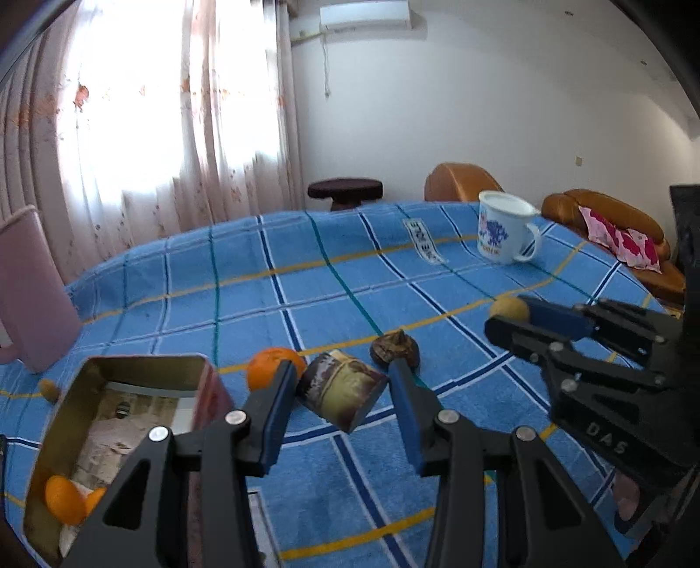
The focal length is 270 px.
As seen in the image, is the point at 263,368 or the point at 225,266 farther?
the point at 225,266

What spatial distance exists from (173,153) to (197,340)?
1.24 metres

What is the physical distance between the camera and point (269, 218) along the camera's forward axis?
386 mm

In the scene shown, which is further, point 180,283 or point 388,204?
point 388,204

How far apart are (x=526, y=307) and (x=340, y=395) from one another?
12.2 centimetres

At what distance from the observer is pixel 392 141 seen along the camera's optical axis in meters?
2.08

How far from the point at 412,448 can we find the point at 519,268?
0.40 metres

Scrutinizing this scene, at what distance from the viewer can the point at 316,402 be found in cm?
10.9

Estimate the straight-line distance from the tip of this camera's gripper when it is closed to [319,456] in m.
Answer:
0.07

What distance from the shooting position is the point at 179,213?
1116 millimetres

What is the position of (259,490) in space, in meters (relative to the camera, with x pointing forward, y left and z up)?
(0.128, 0.051, -0.119)

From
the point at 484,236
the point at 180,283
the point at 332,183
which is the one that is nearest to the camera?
the point at 180,283

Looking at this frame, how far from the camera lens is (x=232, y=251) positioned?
354 mm

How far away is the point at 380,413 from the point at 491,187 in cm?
137.4

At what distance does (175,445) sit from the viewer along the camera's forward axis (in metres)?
0.06

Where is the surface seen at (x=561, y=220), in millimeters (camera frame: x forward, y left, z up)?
(1678, -1917, 683)

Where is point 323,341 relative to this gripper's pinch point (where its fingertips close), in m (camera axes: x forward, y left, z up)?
(0.114, 0.017, -0.005)

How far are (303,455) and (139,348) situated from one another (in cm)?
22.6

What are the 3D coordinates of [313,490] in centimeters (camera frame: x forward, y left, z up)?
(13.0, 1.7, -11.5)

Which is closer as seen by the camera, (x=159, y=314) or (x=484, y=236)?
(x=159, y=314)

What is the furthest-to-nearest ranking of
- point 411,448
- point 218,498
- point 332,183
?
point 332,183 → point 411,448 → point 218,498

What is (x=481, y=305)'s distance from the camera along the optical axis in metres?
0.28

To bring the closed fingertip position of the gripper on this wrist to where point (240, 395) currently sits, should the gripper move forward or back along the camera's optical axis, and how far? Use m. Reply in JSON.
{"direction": "forward", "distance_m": 0.063}

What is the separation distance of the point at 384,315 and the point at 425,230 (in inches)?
7.97

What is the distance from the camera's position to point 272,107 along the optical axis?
1.68m

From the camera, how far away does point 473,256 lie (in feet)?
1.29

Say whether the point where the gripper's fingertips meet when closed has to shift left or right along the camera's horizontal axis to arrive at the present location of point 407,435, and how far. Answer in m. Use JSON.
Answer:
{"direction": "right", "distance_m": 0.022}
